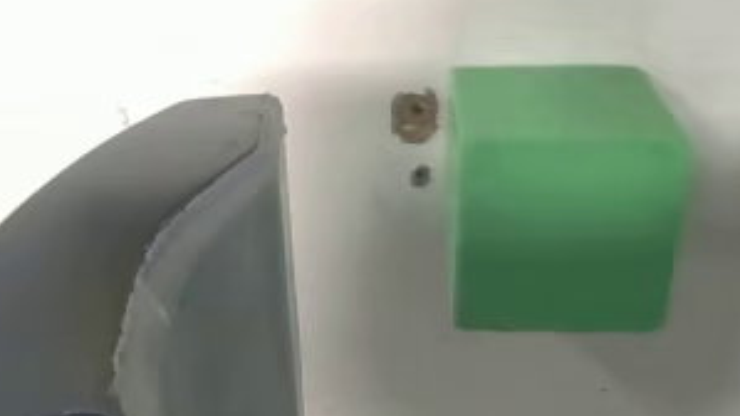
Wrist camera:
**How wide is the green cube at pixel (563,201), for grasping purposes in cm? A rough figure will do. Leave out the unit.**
4

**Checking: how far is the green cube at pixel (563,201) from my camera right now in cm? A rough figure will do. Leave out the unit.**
17

